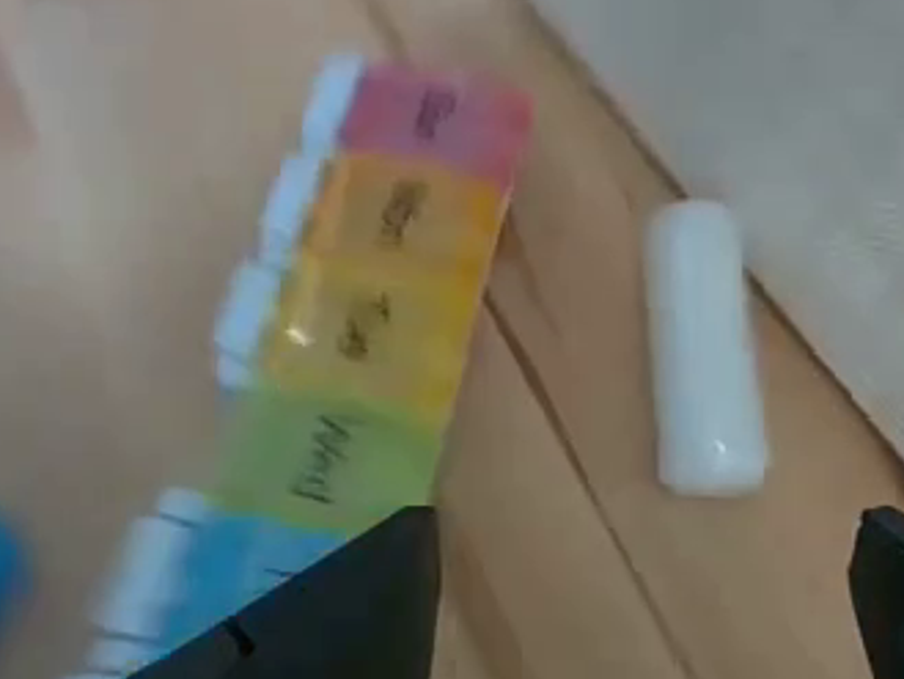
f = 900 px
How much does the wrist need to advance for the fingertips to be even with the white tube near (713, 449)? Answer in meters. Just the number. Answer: 0.110
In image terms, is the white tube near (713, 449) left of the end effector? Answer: no
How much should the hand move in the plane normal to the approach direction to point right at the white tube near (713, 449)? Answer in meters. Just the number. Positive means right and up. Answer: [0.022, -0.034]
